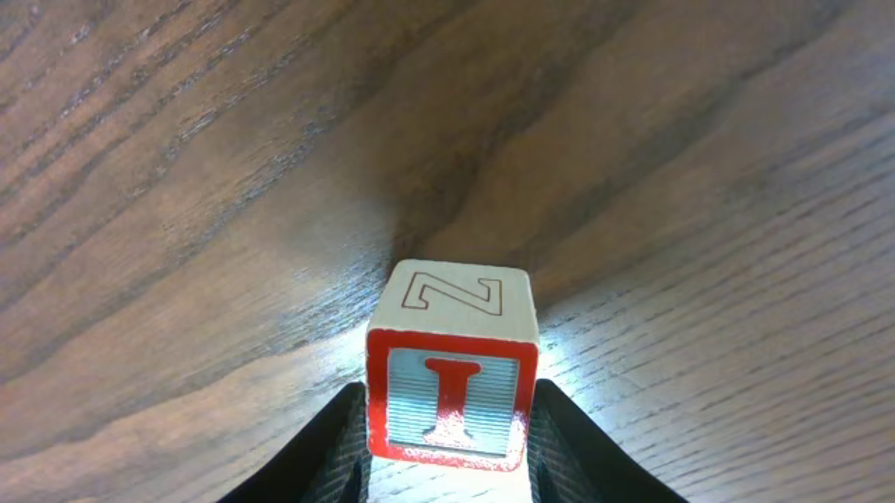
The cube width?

About 29 mm

